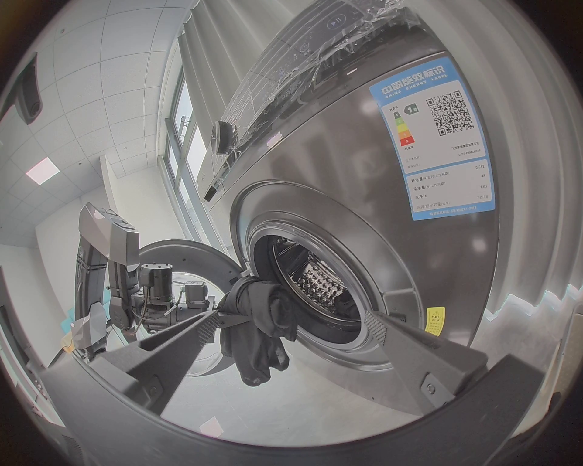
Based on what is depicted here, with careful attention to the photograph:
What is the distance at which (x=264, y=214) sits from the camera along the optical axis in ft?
0.892

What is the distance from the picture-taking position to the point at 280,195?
214 mm

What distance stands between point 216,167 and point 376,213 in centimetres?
29.9

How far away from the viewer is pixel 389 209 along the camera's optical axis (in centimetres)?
11.9

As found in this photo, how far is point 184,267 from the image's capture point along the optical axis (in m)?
0.360

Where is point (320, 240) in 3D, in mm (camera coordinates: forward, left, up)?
(204, -38, -9)

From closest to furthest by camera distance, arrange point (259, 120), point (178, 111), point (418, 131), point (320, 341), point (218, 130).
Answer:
point (418, 131) → point (259, 120) → point (218, 130) → point (320, 341) → point (178, 111)

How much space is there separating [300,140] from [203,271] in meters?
0.391

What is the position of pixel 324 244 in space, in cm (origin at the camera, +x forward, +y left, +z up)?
(20.1, -4.2, -1.4)

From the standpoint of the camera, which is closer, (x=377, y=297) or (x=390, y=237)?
(x=390, y=237)

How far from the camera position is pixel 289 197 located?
20.3 centimetres

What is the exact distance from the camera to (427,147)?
0.079 meters

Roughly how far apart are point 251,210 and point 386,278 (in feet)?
0.802

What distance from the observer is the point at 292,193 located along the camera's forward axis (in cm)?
19.5

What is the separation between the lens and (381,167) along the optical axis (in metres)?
0.109

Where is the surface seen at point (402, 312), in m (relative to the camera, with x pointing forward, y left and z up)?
(0.153, -0.134, -0.096)

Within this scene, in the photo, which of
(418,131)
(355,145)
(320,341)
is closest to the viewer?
(418,131)

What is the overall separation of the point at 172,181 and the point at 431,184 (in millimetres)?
4243

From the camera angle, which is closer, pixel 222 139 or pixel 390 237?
pixel 390 237

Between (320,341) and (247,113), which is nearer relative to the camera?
(247,113)

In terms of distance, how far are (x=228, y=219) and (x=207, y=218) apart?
2427mm

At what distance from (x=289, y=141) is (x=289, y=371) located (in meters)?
0.792

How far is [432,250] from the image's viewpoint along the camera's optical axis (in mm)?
104
